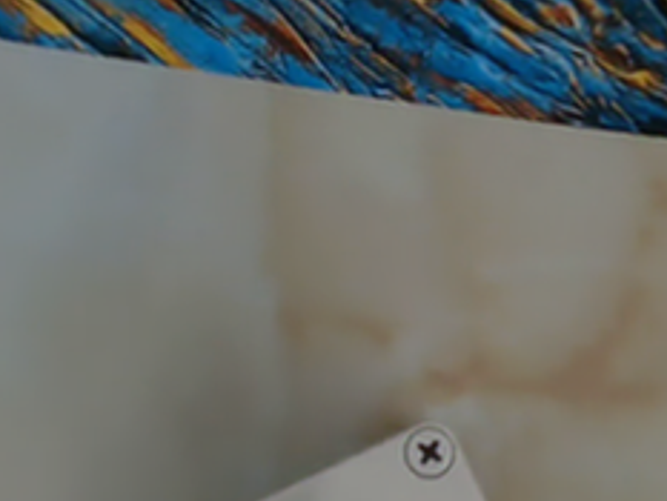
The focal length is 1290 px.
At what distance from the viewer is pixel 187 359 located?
1.283 feet

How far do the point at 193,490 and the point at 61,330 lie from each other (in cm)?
6.3

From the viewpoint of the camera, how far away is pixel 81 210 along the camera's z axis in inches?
15.70

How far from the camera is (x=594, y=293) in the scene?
38.9 cm

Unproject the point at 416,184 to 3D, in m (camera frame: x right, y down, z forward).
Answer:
(0.025, -0.020, 0.396)

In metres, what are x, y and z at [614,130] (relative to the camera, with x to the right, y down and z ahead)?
(0.086, -0.037, 0.396)

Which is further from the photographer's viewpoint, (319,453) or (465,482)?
(319,453)

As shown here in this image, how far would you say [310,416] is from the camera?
1.271 ft

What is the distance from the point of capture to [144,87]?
1.324ft

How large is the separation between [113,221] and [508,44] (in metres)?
0.134

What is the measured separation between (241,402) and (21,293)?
0.075m

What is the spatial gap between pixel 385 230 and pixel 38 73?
0.119 meters

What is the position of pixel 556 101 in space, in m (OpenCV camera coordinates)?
(0.069, -0.046, 0.398)

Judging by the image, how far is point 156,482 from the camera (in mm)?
386

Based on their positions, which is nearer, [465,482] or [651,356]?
[465,482]

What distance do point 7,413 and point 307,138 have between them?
12.4 centimetres

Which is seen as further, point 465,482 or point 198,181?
point 198,181

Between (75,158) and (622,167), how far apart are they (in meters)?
0.168

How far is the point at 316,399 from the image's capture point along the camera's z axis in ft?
1.273

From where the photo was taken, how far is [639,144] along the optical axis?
0.393 meters

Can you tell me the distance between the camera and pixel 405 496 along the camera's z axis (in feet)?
0.985
